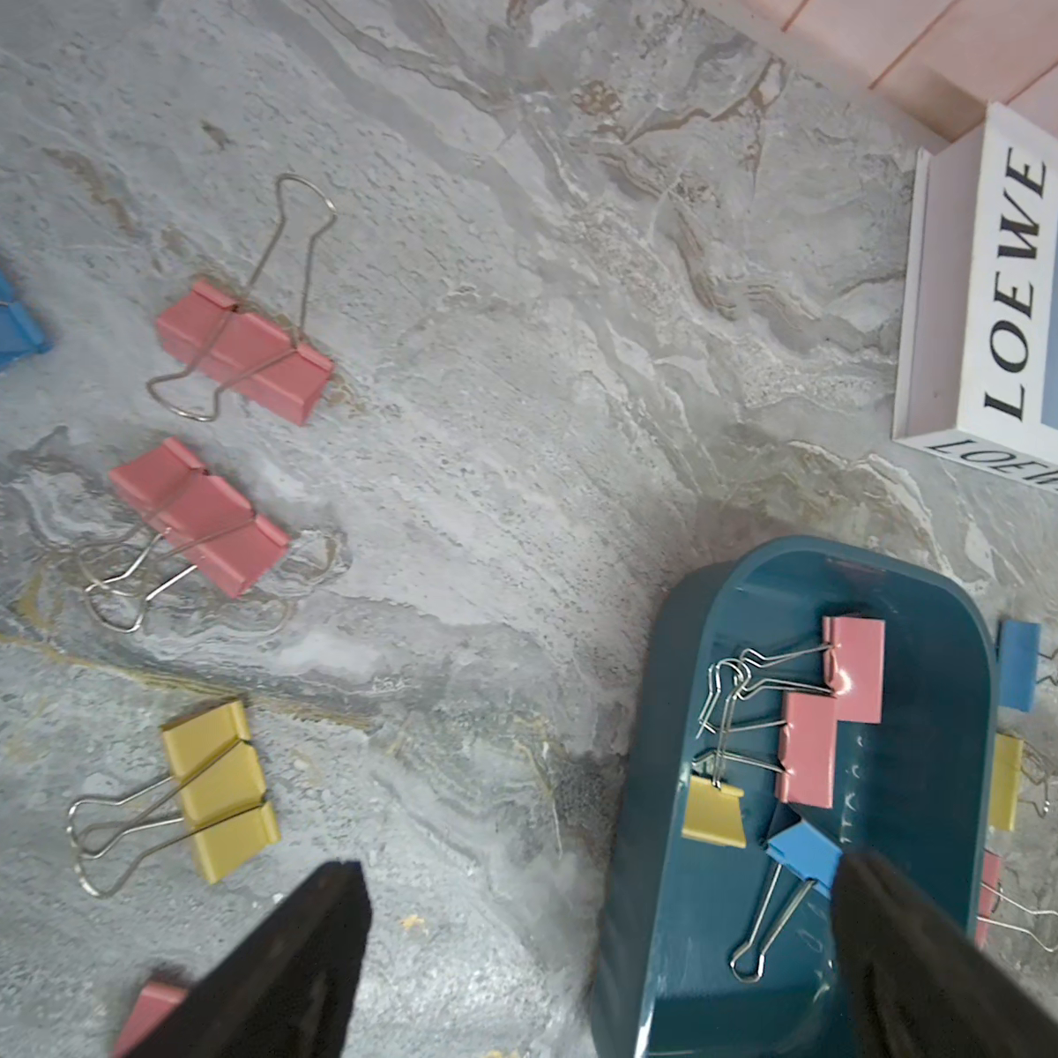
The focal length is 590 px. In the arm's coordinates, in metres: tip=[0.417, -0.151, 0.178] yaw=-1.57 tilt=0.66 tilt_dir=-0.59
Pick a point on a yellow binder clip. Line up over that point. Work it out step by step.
Yellow binder clip: pixel (229, 824)
Where the gripper would land: (445, 698)
Offset right in the image: about -0.073 m
Offset up in the image: about -0.031 m
Image right, in the arm's axes = (cos(yaw), sin(yaw)) = (cos(-1.57), sin(-1.57)) = (0.001, -1.000)
Image up, in the arm's axes = (-sin(yaw), cos(yaw)) = (1.000, 0.001)
Move = offset right * image right + offset up * image up = -0.073 * (0.001, -1.000) + (-0.031) * (1.000, 0.001) = (-0.031, 0.073) m
New position = tip + move = (0.417, -0.151) + (-0.031, 0.073) = (0.386, -0.078) m
Distance to move = sqrt((-0.031)^2 + 0.073^2) = 0.079 m
Lined up before moving (within 0.02 m)? 0.079 >= 0.02, so no
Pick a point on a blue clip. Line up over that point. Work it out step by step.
Blue clip: pixel (1017, 633)
Where the gripper would land: (445, 698)
Offset right in the image: about 0.338 m
Offset up in the image: about 0.015 m
Image right, in the arm's axes = (cos(yaw), sin(yaw)) = (cos(-1.57), sin(-1.57)) = (0.001, -1.000)
Image up, in the arm's axes = (-sin(yaw), cos(yaw)) = (1.000, 0.001)
Move = offset right * image right + offset up * image up = 0.338 * (0.001, -1.000) + 0.015 * (1.000, 0.001) = (0.015, -0.338) m
New position = tip + move = (0.417, -0.151) + (0.015, -0.338) = (0.432, -0.489) m
Distance to move = sqrt(0.015^2 + (-0.338)^2) = 0.338 m
Lined up before moving (within 0.02 m)? 0.338 >= 0.02, so no
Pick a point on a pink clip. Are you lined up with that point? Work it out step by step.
Pink clip: pixel (853, 637)
Where the gripper would land: (445, 698)
Offset right in the image: about 0.199 m
Offset up in the image: about 0.018 m
Image right, in the arm's axes = (cos(yaw), sin(yaw)) = (cos(-1.57), sin(-1.57)) = (0.001, -1.000)
Image up, in the arm's axes = (-sin(yaw), cos(yaw)) = (1.000, 0.001)
Move = offset right * image right + offset up * image up = 0.199 * (0.001, -1.000) + 0.018 * (1.000, 0.001) = (0.018, -0.199) m
New position = tip + move = (0.417, -0.151) + (0.018, -0.199) = (0.435, -0.350) m
Distance to move = sqrt(0.018^2 + (-0.199)^2) = 0.200 m
Lined up (within 0.02 m)? 0.200 >= 0.02, so no
